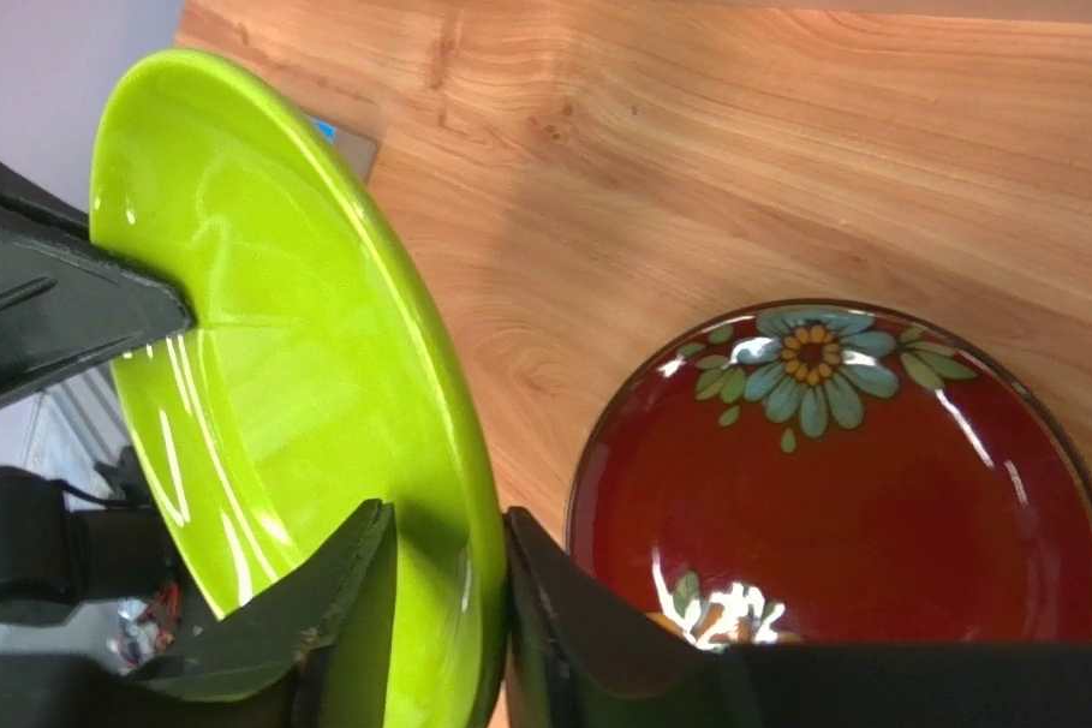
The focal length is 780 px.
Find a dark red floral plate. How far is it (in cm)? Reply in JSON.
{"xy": [835, 490], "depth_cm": 23.4}
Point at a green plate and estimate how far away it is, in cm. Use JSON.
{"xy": [296, 406], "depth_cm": 17.8}
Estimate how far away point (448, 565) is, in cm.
13.5
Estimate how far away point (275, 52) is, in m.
0.494
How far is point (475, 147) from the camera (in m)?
0.364
